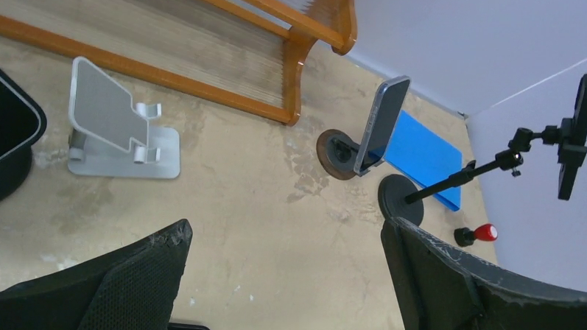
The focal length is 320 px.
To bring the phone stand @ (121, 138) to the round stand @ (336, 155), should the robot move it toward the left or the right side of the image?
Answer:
Right.
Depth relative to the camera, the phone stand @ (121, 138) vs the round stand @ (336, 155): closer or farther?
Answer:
Closer.
